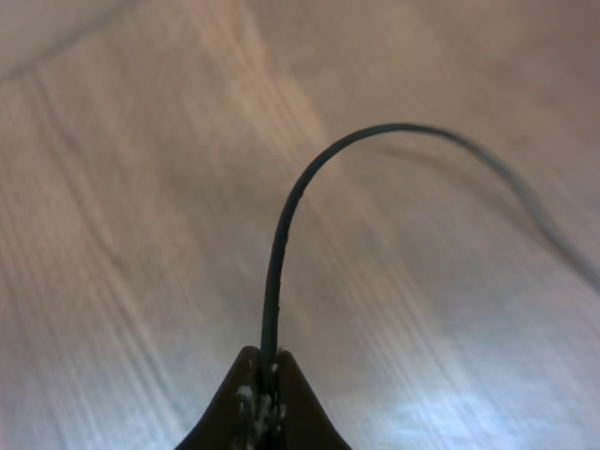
point 546,231 vs point 121,45 farther: point 121,45
point 521,141 distance from lens: 255 mm
camera-to-point 269,249 distance: 263 mm
distance from camera to point 153,114: 296 mm
point 250,136 z distance from camera: 281 mm
real distance point 269,249 to point 521,141: 168 mm
point 71,245 depth: 283 mm
